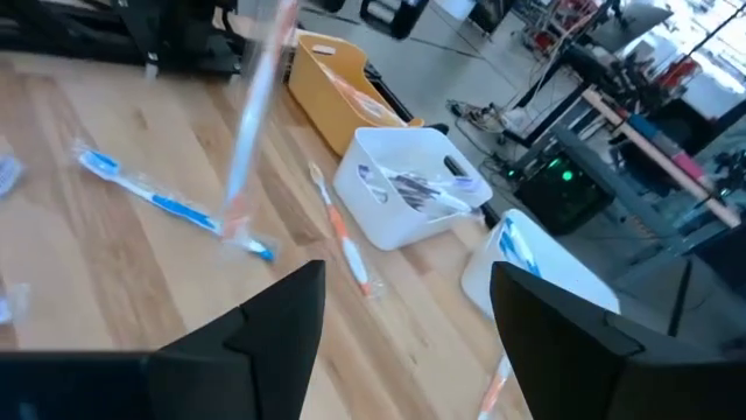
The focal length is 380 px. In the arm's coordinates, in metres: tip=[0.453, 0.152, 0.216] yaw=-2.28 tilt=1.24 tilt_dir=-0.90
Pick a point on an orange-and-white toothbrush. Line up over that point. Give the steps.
Orange-and-white toothbrush: at (351, 250)
Spot straight below the gripper: below the image
Error right in the image ≈ 0.079 m
Error up in the image ≈ 0.215 m
Image right, in the arm's axes = (cos(yaw), sin(yaw)) = (cos(-2.28), sin(-2.28)) = (-0.651, -0.759)
Image up, in the arm's axes = (-sin(yaw), cos(yaw)) = (0.759, -0.651)
Move = error right × image right + error up × image up = 0.079 × (-0.651, -0.759) + 0.215 × (0.759, -0.651) = (0.112, -0.200) m
Goal = tip + move = (0.453, 0.152) + (0.112, -0.200) = (0.565, -0.048) m
Distance to move = √(0.112² + (-0.200)²) = 0.229 m
Lined up before moving (within 0.02 m)? 0.229 ≥ 0.02, so no
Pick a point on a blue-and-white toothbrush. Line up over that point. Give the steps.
Blue-and-white toothbrush: at (97, 162)
Spot straight below the gripper: below the image
Error right in the image ≈ -0.170 m
Error up in the image ≈ 0.197 m
Image right, in the arm's axes = (cos(yaw), sin(yaw)) = (cos(-2.28), sin(-2.28)) = (-0.651, -0.759)
Image up, in the arm's axes = (-sin(yaw), cos(yaw)) = (0.759, -0.651)
Move = error right × image right + error up × image up = -0.170 × (-0.651, -0.759) + 0.197 × (0.759, -0.651) = (0.260, 0.001) m
Goal = tip + move = (0.453, 0.152) + (0.260, 0.001) = (0.713, 0.153) m
Distance to move = √(0.260² + 0.001²) = 0.260 m
Lined up before moving (within 0.02 m)? 0.260 ≥ 0.02, so no
